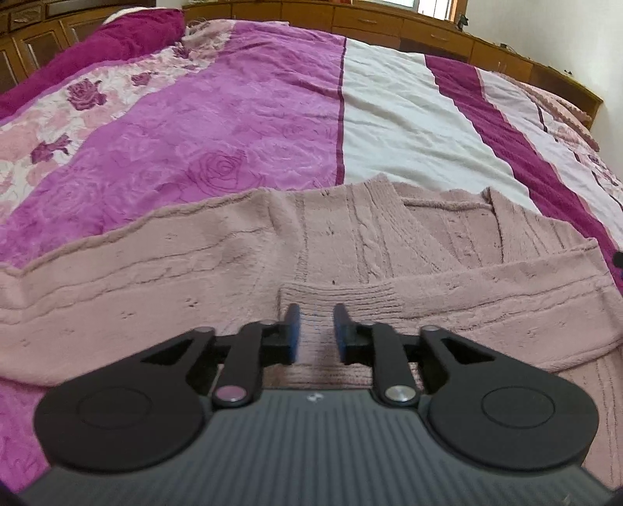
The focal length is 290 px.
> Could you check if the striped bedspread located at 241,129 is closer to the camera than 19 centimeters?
No
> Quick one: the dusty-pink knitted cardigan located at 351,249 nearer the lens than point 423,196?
Yes
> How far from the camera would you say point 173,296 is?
The camera is 17.8 centimeters from point 173,296.
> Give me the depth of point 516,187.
Somewhere near 35.3 centimeters.
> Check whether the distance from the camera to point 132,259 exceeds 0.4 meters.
No
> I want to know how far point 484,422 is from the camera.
I'd estimate 4.4 centimeters.
